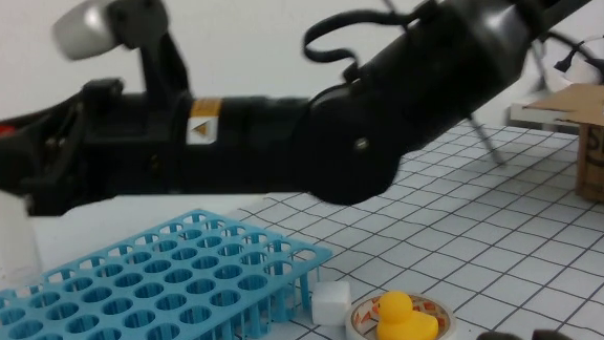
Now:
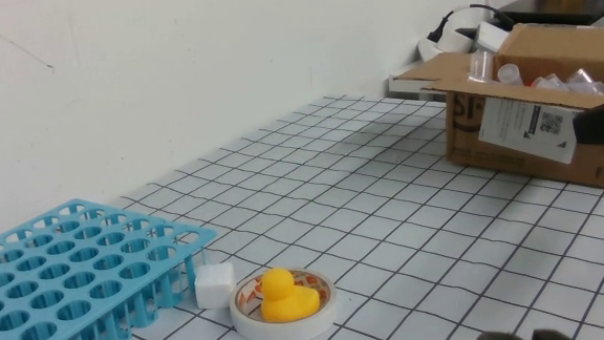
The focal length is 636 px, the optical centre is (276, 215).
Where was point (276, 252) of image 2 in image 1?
[391, 275]
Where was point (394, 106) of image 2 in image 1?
[518, 135]
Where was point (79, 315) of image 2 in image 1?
[199, 320]
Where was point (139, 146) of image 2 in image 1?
hidden
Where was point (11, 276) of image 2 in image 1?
[139, 277]
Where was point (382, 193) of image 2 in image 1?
[504, 224]
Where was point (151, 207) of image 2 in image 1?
[267, 221]
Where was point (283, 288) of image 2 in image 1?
[401, 311]
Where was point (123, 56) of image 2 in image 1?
[251, 75]
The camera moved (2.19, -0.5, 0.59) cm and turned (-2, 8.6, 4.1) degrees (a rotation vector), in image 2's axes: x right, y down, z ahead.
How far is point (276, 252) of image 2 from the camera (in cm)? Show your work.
Match in image 1: (391, 275)
Lens distortion: small
With the camera's turn undone = (391, 275) rotated by (2, -8.6, -4.1) degrees = (297, 247)
Parallax in x = 297 - 276 = 21 px
Pixels from centre = 297 - 276 = 21 px
Depth = (focal length * move right - pixels from centre * move ahead) / parallax = (636 * 2.19 - 21 * 0.59) / 21 = (1392.84 - 12.39) / 21 = 1380.45 / 21 = 65.7 cm
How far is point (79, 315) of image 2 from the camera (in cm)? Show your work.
Match in image 1: (199, 320)
Lens distortion: small
With the camera's turn undone = (199, 320) rotated by (2, -8.6, -4.1) degrees = (108, 309)
Parallax in x = 108 - 79 = 29 px
Pixels from centre = 108 - 276 = -168 px
Depth = (focal length * move right - pixels from centre * move ahead) / parallax = (636 * 2.19 - (-168) * 0.59) / 29 = (1392.84 - (-99.12)) / 29 = 1491.96 / 29 = 51.4 cm
